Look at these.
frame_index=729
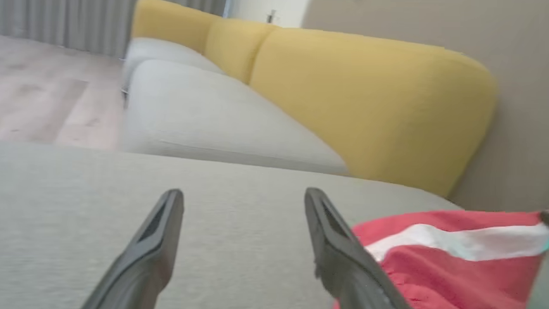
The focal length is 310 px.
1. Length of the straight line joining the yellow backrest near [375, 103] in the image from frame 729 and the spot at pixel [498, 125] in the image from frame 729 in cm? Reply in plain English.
approx 35.3 cm
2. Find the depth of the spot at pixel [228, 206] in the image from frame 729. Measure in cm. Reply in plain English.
Around 34.8 cm.
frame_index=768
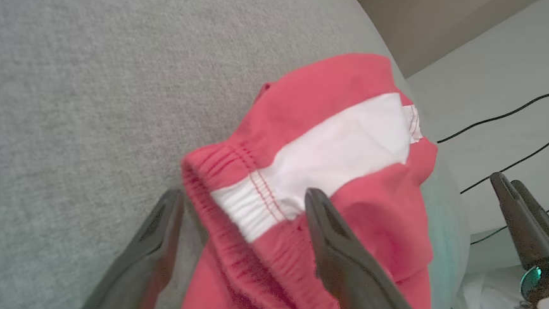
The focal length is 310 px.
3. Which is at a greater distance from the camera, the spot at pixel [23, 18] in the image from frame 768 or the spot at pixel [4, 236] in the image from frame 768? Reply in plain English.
Looks like the spot at pixel [23, 18] in the image from frame 768.
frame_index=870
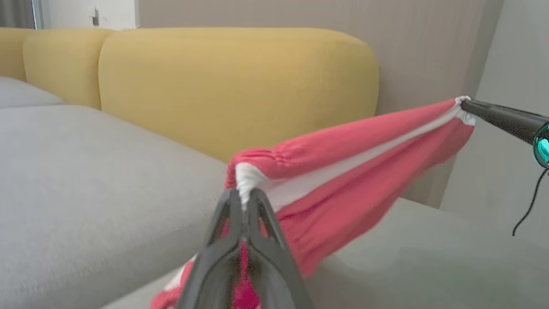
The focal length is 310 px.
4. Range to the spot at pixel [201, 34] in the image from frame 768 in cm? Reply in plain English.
Somewhere near 17.0 cm.
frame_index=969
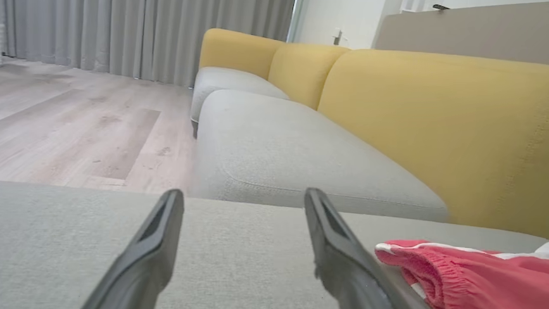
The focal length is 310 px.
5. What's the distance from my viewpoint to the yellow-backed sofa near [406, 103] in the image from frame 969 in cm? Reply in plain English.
I'd estimate 103.7 cm.
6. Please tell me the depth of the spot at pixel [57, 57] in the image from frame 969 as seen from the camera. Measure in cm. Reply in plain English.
Close to 308.6 cm.
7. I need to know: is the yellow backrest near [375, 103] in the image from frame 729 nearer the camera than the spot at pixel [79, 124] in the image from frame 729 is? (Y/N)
Y.
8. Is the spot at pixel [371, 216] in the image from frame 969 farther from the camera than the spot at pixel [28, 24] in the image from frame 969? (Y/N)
N.
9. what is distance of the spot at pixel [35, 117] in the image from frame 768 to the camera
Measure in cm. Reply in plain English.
Close to 8.8 cm.
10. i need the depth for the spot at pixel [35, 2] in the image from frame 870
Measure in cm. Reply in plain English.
The spot at pixel [35, 2] in the image from frame 870 sits about 256.3 cm away.
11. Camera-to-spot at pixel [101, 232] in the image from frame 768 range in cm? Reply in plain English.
It's 9.0 cm away.
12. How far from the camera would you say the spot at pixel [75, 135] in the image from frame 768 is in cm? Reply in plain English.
Its depth is about 9.6 cm.
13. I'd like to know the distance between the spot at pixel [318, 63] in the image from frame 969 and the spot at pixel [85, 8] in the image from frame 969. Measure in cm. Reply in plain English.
I'd say 268.5 cm.
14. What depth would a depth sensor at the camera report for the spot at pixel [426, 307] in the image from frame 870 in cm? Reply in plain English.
The depth is 32.1 cm.
